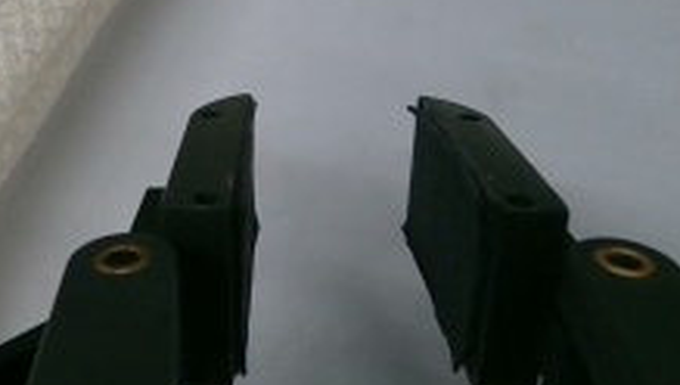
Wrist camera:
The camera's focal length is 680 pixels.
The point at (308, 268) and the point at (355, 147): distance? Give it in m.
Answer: 0.029 metres.
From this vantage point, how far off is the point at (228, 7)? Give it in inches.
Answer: 6.7 inches.
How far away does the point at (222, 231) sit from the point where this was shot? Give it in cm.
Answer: 7.4 centimetres.
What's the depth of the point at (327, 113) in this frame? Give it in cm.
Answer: 14.9 centimetres.
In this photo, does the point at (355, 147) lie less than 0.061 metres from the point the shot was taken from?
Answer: No.
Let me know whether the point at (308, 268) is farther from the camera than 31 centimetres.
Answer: No.
